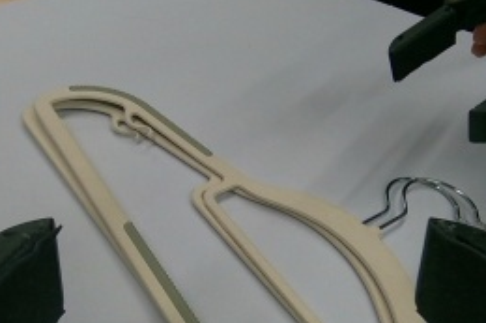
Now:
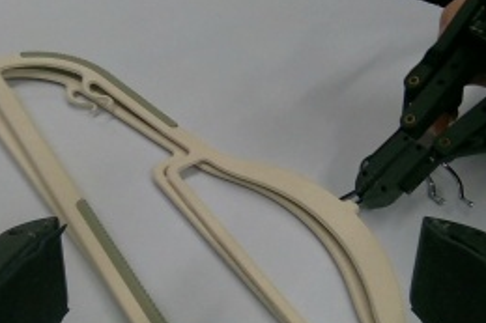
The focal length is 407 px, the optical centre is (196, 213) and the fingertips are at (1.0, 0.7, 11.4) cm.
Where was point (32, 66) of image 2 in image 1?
[80, 98]
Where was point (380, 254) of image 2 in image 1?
[401, 274]
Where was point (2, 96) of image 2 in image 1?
[54, 126]
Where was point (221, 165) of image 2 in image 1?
[252, 190]
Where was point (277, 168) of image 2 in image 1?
[304, 193]
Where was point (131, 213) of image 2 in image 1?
[173, 234]
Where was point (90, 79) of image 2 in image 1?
[132, 111]
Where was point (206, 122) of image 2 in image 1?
[237, 150]
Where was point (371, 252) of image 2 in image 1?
[393, 272]
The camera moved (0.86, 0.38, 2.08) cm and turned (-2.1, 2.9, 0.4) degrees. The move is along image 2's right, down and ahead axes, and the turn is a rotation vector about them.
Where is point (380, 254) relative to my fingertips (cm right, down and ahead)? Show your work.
Match in image 1: (401, 274)
Lens distortion: small
With the camera's turn undone = (401, 274) rotated by (2.1, -2.9, -0.4) degrees = (375, 256)
Shift in x = 375 − 380 = -5 px, too small to triangulate
Depth by eye ≈ 20.6 cm
Right of the camera = (x − centre x) × depth / focal length = (380 − 196) × 20.6 / 407 = 9.3 cm
Down from the camera = (y − centre y) × depth / focal length = (254 − 213) × 20.6 / 407 = 2.1 cm
Offset = (right, down, depth) − fingertips = (9.3, 2.1, 20.6) − (1.0, 0.7, 11.4) = (8.3, 1.4, 9.2) cm
Would closing now pinch that exact spot? no
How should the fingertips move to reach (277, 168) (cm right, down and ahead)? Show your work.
Match in image 1: (304, 193)
Lens distortion: small
With the camera's turn undone = (304, 193) rotated by (2.1, -2.9, -0.4) degrees = (282, 178)
Shift in y = 178 − 168 = 10 px
Pixels from centre = 178 − 213 = -35 px
Depth = (focal length × move down − pixels from centre × move ahead) / shift = (407 × 0.38 − (-35) × 2.08) / 10 = (154.66 − (-72.8)) / 10 = 227.46 / 10 = 22.7 cm
Right of the camera = (x − centre x) × depth / focal length = (277 − 196) × 22.7 / 407 = 4.5 cm
Down from the camera = (y − centre y) × depth / focal length = (168 − 213) × 22.7 / 407 = -2.5 cm
Offset = (right, down, depth) − fingertips = (4.5, -2.5, 22.7) − (1.0, 0.7, 11.4) = (3.5, -3.2, 11.3) cm
Would closing now pinch that exact spot? no
